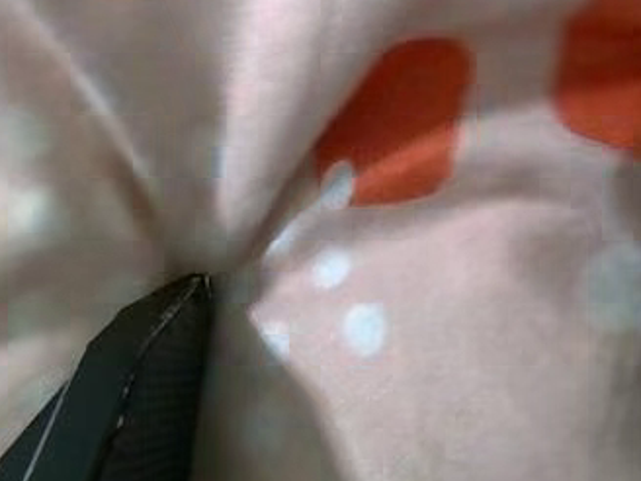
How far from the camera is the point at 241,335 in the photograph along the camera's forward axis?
0.326 feet

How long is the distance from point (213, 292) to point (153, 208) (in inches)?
0.52

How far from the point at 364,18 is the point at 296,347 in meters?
0.04

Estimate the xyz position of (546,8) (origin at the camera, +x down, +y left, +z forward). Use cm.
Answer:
(-2.4, -2.3, 7.9)

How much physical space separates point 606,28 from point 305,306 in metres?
0.05

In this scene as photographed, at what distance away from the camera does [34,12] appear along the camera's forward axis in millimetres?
94

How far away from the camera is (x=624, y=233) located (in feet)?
0.29

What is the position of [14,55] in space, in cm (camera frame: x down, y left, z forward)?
(-2.2, 3.6, 9.6)

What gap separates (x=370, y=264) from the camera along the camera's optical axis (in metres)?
0.10

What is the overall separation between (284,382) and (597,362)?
0.118ft

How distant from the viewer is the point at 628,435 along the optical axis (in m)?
0.08

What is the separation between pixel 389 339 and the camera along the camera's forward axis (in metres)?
0.09

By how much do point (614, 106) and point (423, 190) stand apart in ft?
0.08

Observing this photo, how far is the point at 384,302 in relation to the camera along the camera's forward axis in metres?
0.10

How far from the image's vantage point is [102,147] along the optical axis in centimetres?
10.0

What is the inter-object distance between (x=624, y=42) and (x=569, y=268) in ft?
0.09

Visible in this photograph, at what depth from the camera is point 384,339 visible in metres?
0.10

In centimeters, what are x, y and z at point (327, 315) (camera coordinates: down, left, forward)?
(0.9, -0.1, 9.8)
